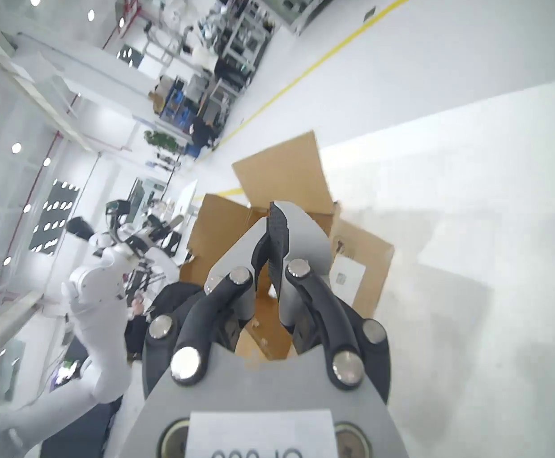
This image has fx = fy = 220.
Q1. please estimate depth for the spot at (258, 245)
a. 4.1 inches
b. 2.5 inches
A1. a. 4.1 inches

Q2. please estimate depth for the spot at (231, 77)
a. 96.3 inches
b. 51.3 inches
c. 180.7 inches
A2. c. 180.7 inches

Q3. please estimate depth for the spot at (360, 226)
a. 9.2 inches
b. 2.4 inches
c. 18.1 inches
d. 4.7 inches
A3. c. 18.1 inches

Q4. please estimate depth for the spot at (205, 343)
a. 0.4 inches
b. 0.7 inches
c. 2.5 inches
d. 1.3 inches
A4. c. 2.5 inches

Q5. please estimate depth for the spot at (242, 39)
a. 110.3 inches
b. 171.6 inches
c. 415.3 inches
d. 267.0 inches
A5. b. 171.6 inches

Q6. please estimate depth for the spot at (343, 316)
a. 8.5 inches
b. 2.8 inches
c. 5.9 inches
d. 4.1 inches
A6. b. 2.8 inches

